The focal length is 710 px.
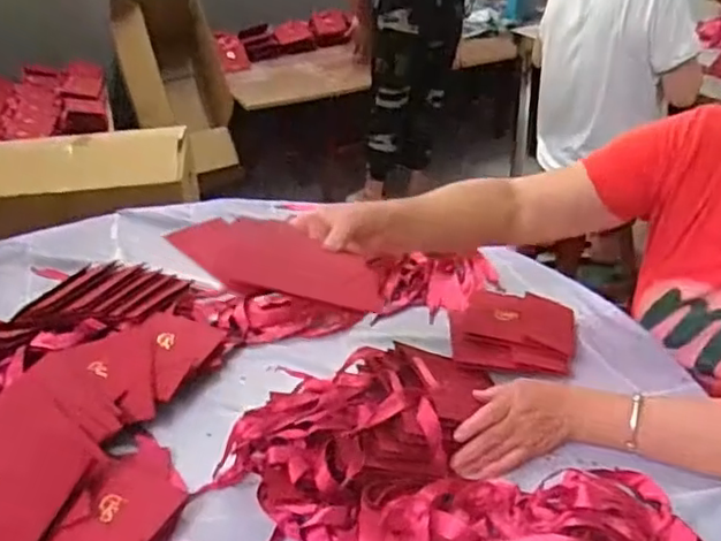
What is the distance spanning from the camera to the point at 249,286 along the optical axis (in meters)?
0.674

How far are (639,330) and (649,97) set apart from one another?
919 mm

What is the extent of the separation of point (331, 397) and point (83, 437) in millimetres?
281

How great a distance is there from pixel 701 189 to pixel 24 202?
136.5 centimetres

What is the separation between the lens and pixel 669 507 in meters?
0.676

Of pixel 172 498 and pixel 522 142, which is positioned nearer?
pixel 172 498

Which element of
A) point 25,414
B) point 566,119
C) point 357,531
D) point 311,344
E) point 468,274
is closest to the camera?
point 357,531

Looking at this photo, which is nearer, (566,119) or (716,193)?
(716,193)

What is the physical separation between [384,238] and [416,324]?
0.629 ft

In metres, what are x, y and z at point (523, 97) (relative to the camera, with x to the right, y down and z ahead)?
(0.552, -0.589, 2.513)

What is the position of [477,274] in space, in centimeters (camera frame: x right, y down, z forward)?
(17.3, 0.7, 108.2)

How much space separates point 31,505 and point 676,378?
29.52 inches

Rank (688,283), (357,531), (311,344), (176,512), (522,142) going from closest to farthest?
(357,531)
(176,512)
(688,283)
(311,344)
(522,142)

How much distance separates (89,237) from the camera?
49.24 inches

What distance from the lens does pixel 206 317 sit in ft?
3.222

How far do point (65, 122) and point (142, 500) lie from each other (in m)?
2.200

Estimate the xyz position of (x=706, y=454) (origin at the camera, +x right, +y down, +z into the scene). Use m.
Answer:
(0.363, 0.195, 0.763)

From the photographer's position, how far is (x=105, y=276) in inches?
41.70

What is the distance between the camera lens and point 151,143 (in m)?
1.868

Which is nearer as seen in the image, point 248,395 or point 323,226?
point 323,226

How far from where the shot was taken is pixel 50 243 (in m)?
1.216

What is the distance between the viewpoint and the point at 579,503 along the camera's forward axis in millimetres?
634

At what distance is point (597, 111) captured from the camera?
67.25 inches
